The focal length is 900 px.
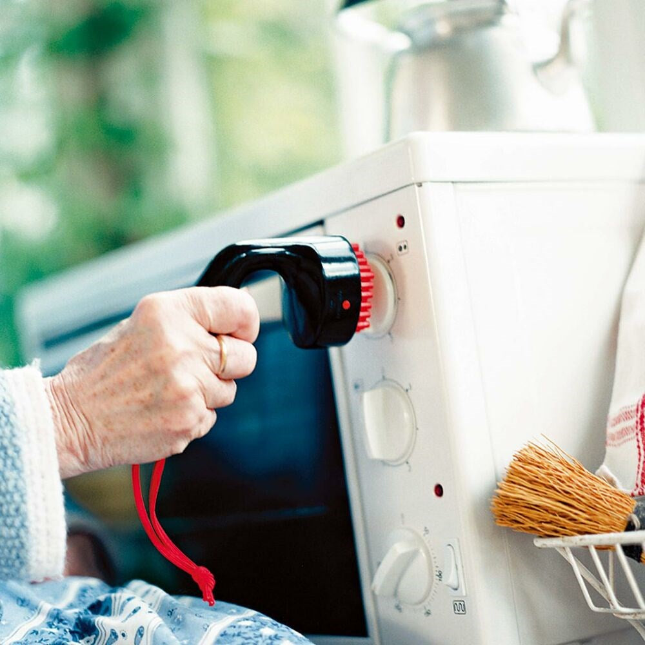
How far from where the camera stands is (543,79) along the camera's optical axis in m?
0.73

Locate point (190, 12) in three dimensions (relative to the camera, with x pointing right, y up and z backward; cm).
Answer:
(-31, 72, -208)

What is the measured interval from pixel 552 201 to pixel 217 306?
251mm

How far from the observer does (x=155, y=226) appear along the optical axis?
2.03 metres

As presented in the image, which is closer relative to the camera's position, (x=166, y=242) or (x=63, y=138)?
(x=166, y=242)

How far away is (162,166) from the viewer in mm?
2055

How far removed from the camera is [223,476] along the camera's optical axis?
2.66ft

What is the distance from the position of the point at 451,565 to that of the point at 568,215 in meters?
0.26

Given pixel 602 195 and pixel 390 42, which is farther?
pixel 390 42

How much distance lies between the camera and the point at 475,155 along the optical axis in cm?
60

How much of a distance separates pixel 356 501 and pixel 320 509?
55 millimetres

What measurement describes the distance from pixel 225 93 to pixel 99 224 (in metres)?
0.41

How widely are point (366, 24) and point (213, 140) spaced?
1.21 metres

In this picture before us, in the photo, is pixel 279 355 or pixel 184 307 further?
pixel 279 355

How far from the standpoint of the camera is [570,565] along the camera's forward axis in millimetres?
593

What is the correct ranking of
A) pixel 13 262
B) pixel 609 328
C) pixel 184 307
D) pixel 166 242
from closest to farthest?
pixel 184 307 → pixel 609 328 → pixel 166 242 → pixel 13 262

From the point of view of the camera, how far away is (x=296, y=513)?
0.73m

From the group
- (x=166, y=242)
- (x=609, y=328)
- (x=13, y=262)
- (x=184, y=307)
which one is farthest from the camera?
(x=13, y=262)

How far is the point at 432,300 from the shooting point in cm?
57

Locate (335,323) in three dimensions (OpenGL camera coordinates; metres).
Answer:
(0.01, 0.00, -0.59)

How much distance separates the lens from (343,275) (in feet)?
1.91

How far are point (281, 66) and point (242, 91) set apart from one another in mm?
108

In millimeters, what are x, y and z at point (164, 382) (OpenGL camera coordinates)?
(-95, -36, -542)
